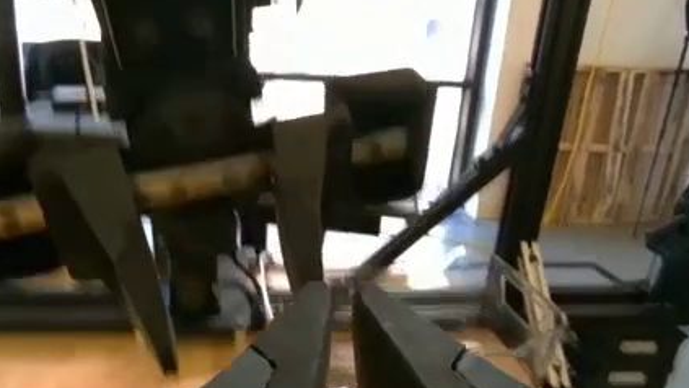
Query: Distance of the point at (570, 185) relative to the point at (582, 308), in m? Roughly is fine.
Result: I'd say 3.06 meters.
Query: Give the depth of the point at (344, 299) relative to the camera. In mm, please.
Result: The depth is 597 millimeters.
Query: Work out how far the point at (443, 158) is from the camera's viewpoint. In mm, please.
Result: The point at (443, 158) sits about 3598 millimeters away.
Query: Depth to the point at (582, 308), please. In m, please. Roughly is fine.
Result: Depth: 0.67 meters.
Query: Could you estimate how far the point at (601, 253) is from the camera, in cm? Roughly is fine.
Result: 321 centimeters from the camera.
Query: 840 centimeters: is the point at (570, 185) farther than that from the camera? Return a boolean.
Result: false
